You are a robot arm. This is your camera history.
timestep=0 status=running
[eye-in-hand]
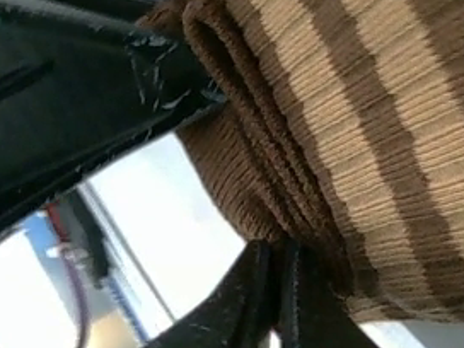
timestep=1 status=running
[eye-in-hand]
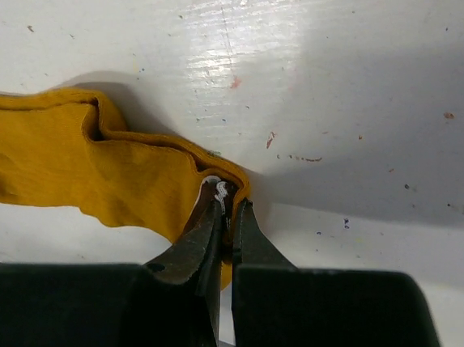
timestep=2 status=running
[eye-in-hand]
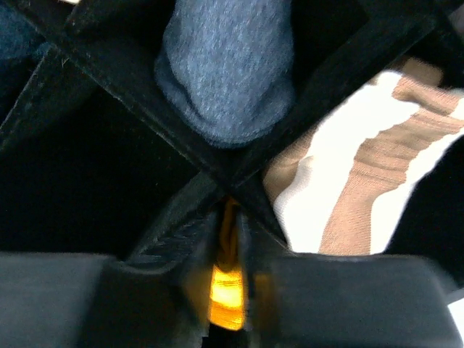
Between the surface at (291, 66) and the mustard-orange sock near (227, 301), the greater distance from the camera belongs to the mustard-orange sock near (227, 301).
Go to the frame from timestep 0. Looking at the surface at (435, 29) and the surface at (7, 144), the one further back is the surface at (7, 144).
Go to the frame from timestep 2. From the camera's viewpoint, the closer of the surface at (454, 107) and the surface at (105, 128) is the surface at (454, 107).
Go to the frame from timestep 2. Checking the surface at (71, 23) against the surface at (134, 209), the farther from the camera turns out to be the surface at (134, 209).
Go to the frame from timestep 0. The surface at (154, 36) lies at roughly 13.2 centimetres from the camera.
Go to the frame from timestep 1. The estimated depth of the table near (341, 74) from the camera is 10.3 centimetres.
